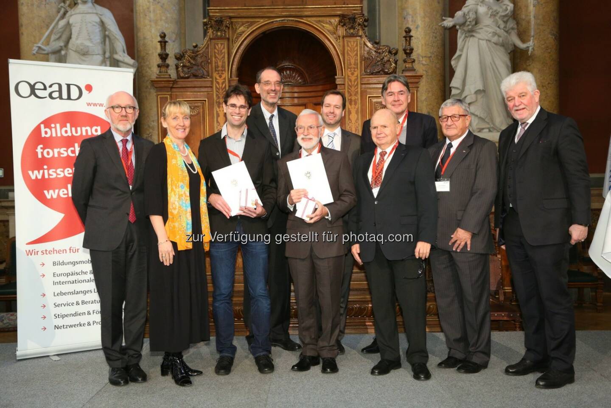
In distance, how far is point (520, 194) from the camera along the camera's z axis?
3.13m

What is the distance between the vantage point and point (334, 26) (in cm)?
586

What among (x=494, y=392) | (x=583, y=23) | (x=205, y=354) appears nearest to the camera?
(x=494, y=392)

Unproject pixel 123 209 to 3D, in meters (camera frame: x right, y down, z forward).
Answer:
(-1.08, 0.03, 3.18)

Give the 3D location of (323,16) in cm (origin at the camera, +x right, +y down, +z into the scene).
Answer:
(20, -205, 586)

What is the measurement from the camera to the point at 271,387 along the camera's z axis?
10.0 feet

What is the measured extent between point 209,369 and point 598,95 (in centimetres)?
639

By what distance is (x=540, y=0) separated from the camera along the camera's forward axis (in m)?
6.57

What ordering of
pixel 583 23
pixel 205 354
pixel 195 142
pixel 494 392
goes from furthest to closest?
pixel 583 23, pixel 195 142, pixel 205 354, pixel 494 392

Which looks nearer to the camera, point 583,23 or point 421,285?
point 421,285

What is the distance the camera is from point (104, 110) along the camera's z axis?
12.8ft

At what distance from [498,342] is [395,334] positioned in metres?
1.04

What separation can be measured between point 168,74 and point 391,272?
12.0 ft

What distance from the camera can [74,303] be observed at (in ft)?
12.9

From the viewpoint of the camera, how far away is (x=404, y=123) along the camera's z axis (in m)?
3.79

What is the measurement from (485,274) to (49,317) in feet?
10.0

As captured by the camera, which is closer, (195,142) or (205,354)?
(205,354)

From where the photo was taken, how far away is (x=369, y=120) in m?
3.71

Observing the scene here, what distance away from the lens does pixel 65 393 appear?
308 cm

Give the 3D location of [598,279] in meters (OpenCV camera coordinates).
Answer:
(3.13, 0.80, 5.70)

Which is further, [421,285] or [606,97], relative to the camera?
[606,97]

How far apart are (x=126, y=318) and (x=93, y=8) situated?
450cm

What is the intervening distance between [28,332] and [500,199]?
3.36 m
